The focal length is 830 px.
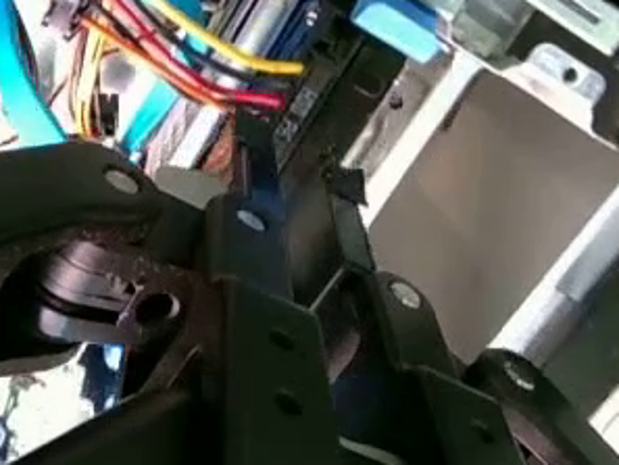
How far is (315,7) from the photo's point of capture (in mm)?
172

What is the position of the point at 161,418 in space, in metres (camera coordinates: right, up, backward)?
(-0.015, -0.019, -0.082)

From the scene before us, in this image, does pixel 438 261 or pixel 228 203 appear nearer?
pixel 228 203

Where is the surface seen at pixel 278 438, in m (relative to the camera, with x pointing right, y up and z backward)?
(-0.003, -0.019, -0.077)

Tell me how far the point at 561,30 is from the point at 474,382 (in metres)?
0.084

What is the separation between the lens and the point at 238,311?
0.306 feet

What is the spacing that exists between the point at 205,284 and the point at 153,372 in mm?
15

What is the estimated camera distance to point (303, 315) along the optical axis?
0.326ft

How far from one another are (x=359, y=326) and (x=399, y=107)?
7.5 cm

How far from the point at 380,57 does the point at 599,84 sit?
0.045m

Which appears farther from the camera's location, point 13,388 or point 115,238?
point 13,388

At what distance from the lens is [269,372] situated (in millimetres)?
86

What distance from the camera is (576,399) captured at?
0.187 metres

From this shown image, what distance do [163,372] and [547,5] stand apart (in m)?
0.102

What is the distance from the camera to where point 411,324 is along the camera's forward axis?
0.123 m

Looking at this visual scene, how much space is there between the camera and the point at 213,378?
3.37 inches

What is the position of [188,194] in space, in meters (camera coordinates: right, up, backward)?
(-0.019, 0.006, -0.129)

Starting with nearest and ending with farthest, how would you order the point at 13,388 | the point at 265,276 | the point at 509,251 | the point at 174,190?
the point at 265,276, the point at 174,190, the point at 509,251, the point at 13,388

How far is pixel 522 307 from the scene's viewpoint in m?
0.186

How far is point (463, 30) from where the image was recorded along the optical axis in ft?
0.568

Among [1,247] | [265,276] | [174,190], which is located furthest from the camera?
[174,190]

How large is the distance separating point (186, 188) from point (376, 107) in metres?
0.061
